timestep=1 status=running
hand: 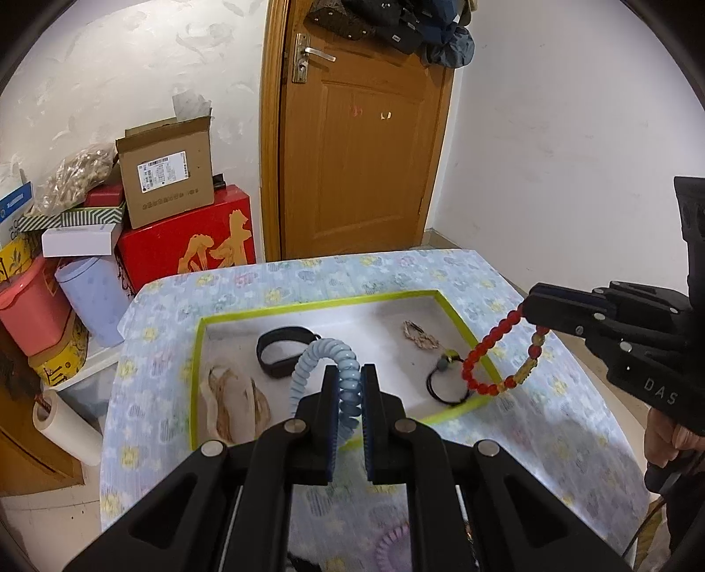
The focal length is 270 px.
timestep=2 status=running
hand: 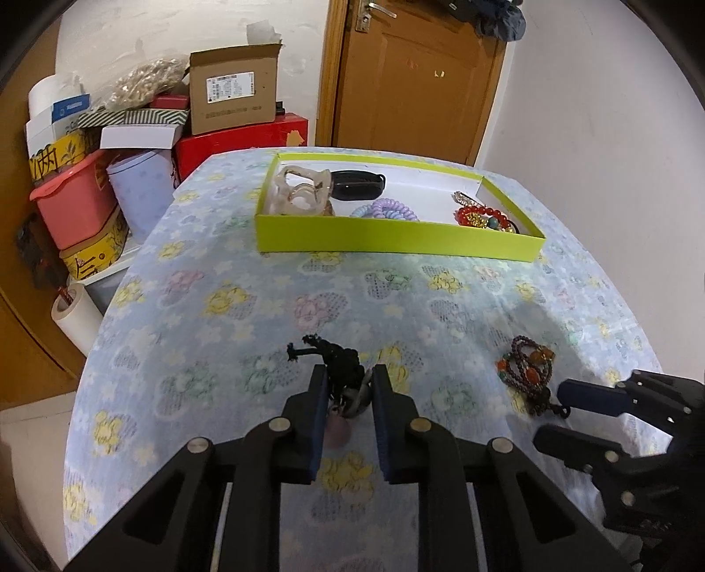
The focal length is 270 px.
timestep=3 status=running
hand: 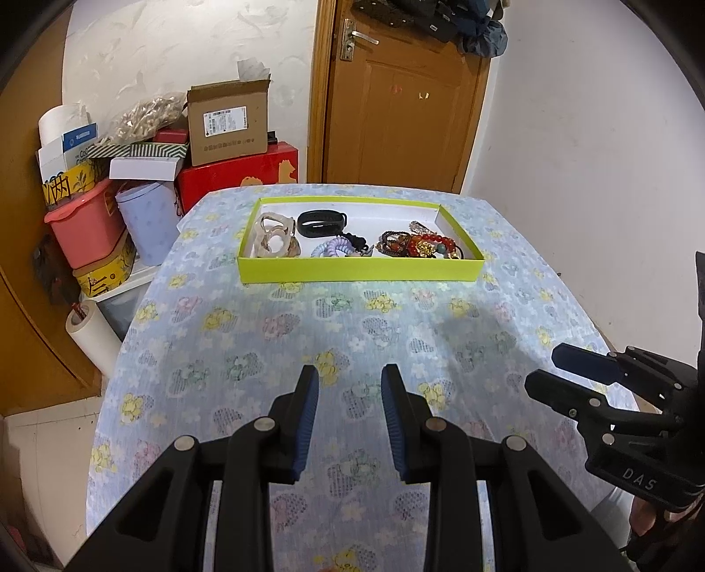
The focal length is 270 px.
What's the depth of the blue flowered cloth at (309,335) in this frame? 0.233 metres
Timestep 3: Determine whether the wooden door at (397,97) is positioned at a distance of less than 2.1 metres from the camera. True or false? True
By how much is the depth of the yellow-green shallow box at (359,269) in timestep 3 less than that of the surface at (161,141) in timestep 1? 0.163 metres
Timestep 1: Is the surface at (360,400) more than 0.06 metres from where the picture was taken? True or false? True
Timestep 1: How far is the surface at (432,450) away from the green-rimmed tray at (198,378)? 0.212 metres
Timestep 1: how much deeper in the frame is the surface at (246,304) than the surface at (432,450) 0.258 metres
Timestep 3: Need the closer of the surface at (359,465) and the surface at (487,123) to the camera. The surface at (359,465)
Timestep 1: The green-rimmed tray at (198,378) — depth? 0.207 metres
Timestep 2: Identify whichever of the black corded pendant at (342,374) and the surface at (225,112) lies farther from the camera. The surface at (225,112)
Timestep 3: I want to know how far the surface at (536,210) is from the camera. 1.047 metres
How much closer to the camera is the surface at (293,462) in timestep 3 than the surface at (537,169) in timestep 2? 0.905 metres
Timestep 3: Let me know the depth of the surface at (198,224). 0.359 metres
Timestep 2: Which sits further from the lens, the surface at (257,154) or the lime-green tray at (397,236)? The surface at (257,154)
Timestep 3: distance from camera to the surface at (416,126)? 1.005 metres
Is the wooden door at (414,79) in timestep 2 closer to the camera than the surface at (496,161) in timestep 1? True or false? True
